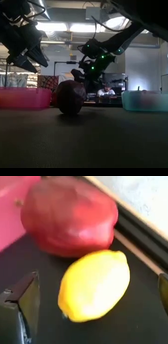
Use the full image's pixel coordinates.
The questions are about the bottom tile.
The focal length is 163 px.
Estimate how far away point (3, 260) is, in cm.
18.8
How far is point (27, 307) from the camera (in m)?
0.074
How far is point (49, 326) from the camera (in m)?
0.153
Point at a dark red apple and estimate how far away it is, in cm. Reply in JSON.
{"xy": [69, 214], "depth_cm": 13.4}
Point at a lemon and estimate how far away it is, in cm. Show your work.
Pixel: (94, 284)
Opposite edges: (58, 294), (129, 277)
Span in pixels = sqrt((129 - 58)^2 + (294 - 277)^2) = 73 px
Real span: about 6.1 cm
Distance from the camera = focal length * real span / span in pixels = 163 * 6.1 / 73 = 13.6 cm
